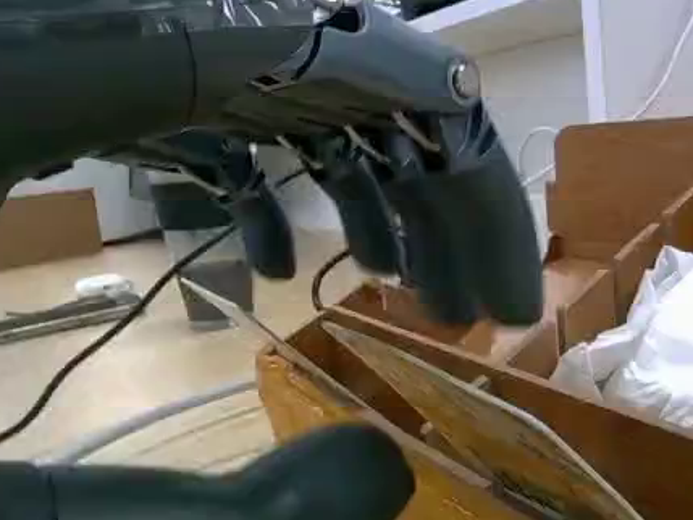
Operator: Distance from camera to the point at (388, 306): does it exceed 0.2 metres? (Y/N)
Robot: Y.
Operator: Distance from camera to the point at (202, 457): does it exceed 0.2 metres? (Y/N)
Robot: Y.
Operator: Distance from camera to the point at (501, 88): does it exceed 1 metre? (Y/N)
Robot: N.
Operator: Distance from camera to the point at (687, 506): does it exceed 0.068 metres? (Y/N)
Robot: Y.
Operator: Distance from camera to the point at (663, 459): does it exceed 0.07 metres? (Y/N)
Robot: Y.
